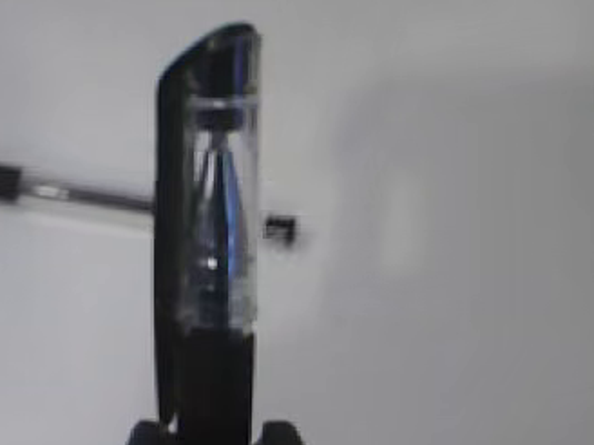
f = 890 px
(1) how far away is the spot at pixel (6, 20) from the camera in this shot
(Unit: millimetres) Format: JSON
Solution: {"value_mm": 281}
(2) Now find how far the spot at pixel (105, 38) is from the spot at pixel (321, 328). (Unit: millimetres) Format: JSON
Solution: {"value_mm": 115}
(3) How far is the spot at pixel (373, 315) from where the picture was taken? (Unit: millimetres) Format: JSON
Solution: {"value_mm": 261}
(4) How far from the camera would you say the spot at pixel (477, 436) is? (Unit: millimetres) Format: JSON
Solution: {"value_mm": 253}
